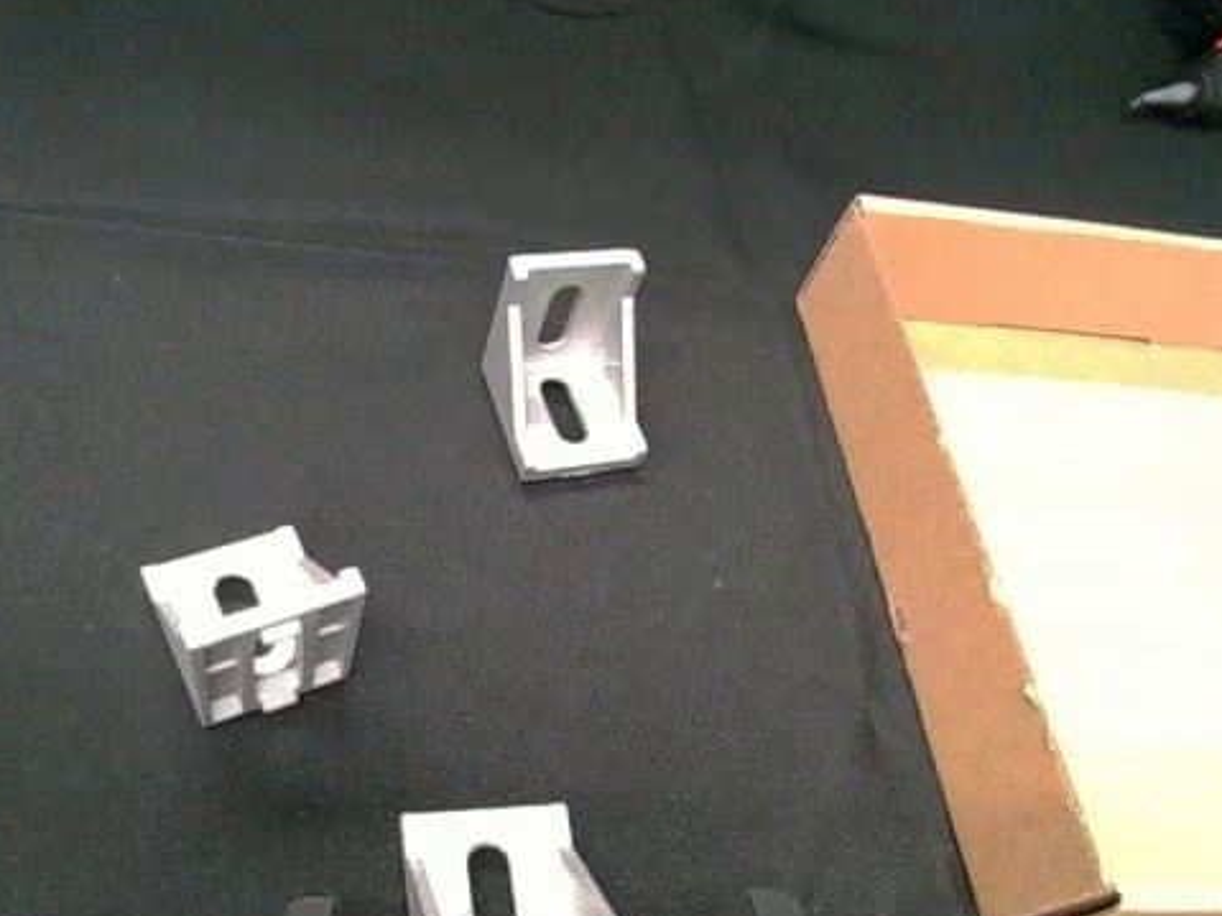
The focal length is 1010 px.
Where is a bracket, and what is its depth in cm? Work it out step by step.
Pixel: (559, 355)
Edges: (563, 253), (563, 475)
Size in pixels = 475 - 253 = 222 px
Real size: about 5.5 cm
Depth = focal length * real size / size in pixels = 1010 * 5.5 / 222 = 25.0 cm
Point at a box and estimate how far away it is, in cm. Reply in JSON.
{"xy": [1054, 394], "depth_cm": 31.8}
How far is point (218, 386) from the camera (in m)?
0.260
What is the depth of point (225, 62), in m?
0.323
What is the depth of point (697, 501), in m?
0.270
